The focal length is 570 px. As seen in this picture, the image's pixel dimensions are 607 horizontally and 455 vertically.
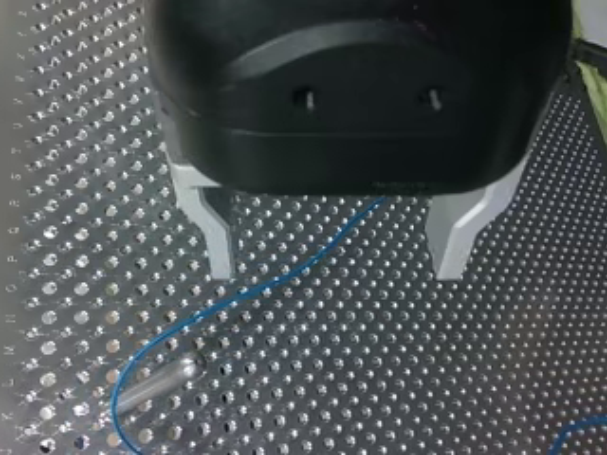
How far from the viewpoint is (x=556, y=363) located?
606mm

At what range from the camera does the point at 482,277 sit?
596mm

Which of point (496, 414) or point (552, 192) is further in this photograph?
point (552, 192)

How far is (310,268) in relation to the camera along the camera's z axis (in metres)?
0.493

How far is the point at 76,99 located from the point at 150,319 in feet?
0.588

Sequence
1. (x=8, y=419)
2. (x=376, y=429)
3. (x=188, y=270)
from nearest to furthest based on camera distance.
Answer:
(x=8, y=419), (x=188, y=270), (x=376, y=429)

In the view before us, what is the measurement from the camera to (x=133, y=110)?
463 mm

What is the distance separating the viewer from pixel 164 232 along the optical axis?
0.437 metres

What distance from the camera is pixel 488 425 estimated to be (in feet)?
1.736

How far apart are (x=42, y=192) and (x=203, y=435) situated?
0.204 meters

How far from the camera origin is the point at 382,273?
0.532m

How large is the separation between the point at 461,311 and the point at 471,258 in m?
0.062

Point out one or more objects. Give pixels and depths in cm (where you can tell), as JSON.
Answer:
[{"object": "metal post", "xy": [158, 378], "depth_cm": 27.0}, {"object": "thin blue cable", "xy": [262, 289]}]

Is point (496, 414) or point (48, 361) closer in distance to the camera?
point (48, 361)

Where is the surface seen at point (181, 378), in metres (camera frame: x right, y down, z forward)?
(-0.054, 0.067, 0.254)

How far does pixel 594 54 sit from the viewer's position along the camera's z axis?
905 millimetres

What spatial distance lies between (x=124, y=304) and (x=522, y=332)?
0.405 meters

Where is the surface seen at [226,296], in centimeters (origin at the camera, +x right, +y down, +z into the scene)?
(-5.9, 5.4, 44.3)
